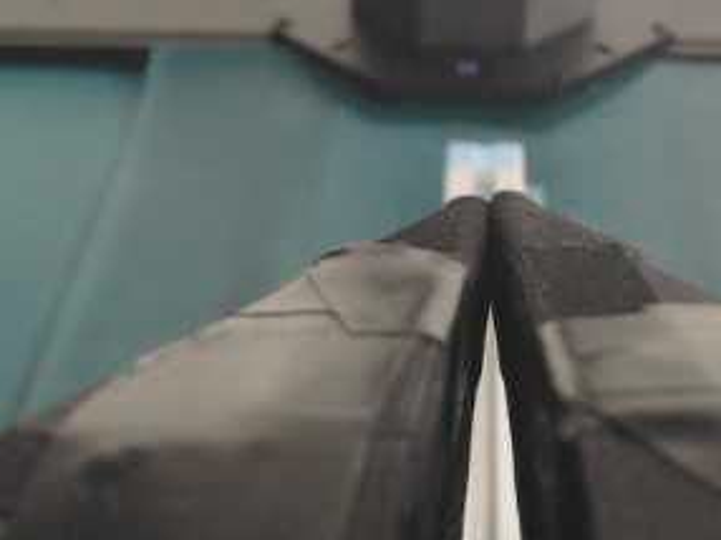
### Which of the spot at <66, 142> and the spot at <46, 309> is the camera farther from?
The spot at <66, 142>, it's more distant.

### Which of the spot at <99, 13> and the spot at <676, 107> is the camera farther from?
The spot at <99, 13>, it's more distant.

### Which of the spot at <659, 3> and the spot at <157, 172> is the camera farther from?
The spot at <659, 3>, it's more distant.

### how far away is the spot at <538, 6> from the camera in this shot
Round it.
75cm from the camera.

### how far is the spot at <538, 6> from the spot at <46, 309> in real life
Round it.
It's about 27cm.

